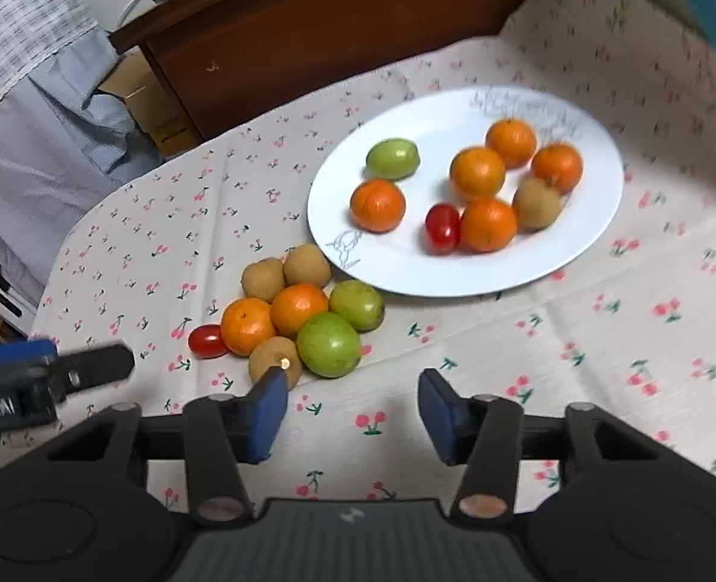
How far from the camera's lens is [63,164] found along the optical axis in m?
0.564

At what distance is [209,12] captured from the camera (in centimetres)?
38.3

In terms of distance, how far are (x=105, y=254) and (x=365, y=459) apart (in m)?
0.336

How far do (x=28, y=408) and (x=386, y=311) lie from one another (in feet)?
0.583

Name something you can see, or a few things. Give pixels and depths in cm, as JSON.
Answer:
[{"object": "white plate", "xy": [597, 230], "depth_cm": 20.7}, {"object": "green fruit", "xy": [393, 158], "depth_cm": 28.3}, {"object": "red tomato", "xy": [208, 340], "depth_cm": 25.0}, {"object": "cherry-print cloth", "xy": [657, 349], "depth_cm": 16.8}]

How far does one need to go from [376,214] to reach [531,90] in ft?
0.649

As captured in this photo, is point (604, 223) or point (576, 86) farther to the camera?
point (576, 86)

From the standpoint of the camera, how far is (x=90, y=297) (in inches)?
13.68

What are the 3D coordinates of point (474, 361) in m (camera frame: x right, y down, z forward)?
(0.054, 0.033, 0.200)

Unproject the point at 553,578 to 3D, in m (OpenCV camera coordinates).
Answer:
(0.024, 0.035, 0.042)

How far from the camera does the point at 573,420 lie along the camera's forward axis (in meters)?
0.082

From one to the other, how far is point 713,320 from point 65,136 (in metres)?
0.762

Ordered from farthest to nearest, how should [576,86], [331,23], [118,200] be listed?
[118,200] > [331,23] > [576,86]

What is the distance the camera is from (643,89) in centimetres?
25.4

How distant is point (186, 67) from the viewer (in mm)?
434

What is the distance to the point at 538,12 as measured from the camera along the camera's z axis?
0.346 metres

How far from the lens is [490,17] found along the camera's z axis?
1.277 ft

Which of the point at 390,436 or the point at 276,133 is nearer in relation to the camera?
the point at 390,436
